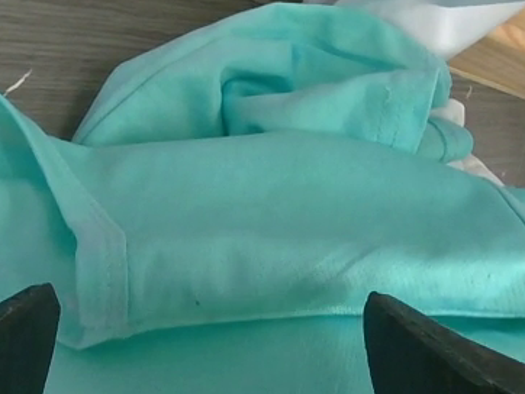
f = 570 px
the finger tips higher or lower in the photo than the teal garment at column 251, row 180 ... Lower
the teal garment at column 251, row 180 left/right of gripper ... Right
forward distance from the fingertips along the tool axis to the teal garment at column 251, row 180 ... 6 cm
